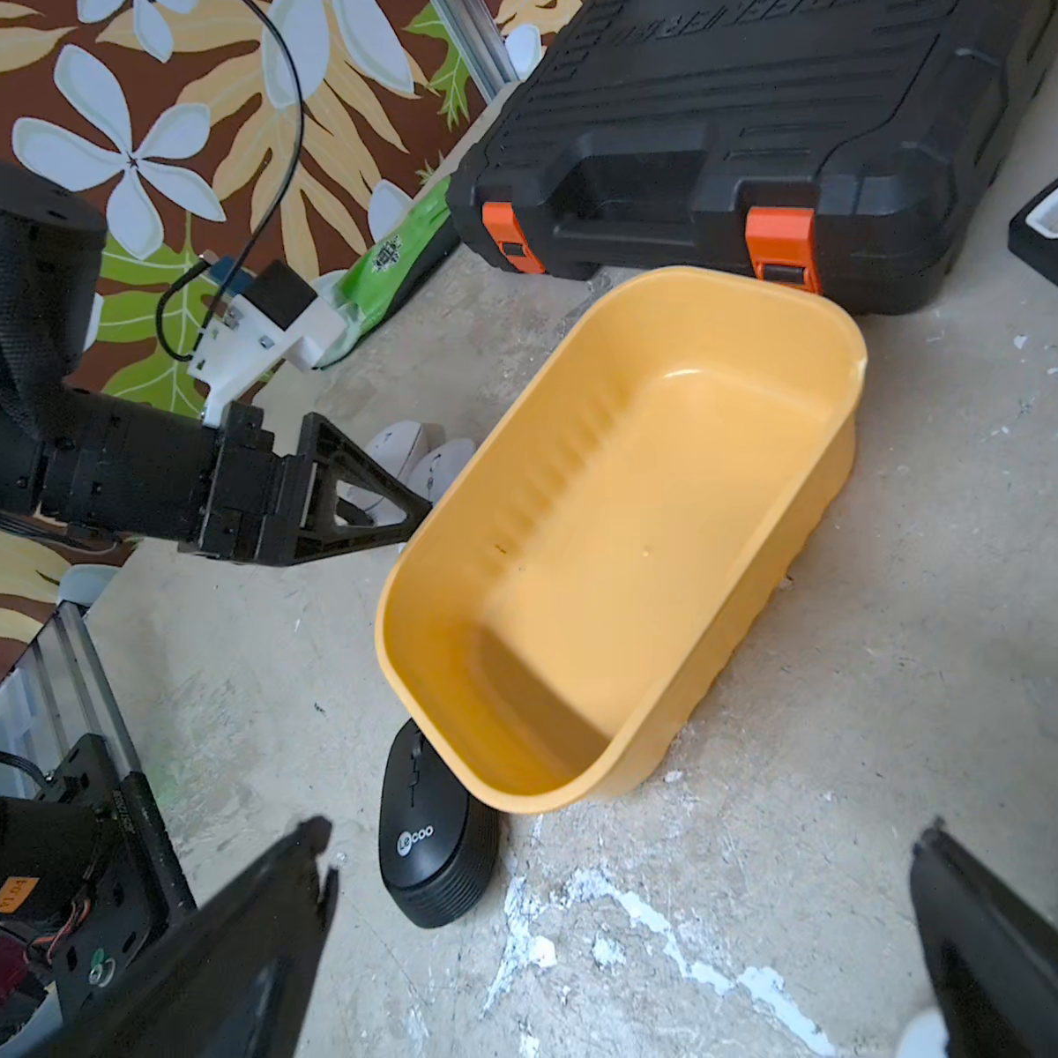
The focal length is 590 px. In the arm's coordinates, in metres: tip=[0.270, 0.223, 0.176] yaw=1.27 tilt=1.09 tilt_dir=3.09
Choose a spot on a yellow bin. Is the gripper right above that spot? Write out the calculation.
Yellow bin: pixel (585, 578)
Going straight down, the gripper lands at: (798, 908)
Error right in the picture: about -0.093 m
Error up in the picture: about 0.149 m
Picture right, in the arm's axes = (cos(yaw), sin(yaw)) = (cos(1.27), sin(1.27)) = (0.296, 0.955)
Picture up, in the arm's axes = (-sin(yaw), cos(yaw)) = (-0.955, 0.296)
Move = error right * picture right + error up * picture up = -0.093 * (0.296, 0.955) + 0.149 * (-0.955, 0.296) = (-0.170, -0.045) m
New position = tip + move = (0.270, 0.223) + (-0.170, -0.045) = (0.100, 0.178) m
Length of the move = sqrt((-0.170)^2 + (-0.045)^2) = 0.176 m
Lined up (within 0.02 m)? 0.176 >= 0.02, so no
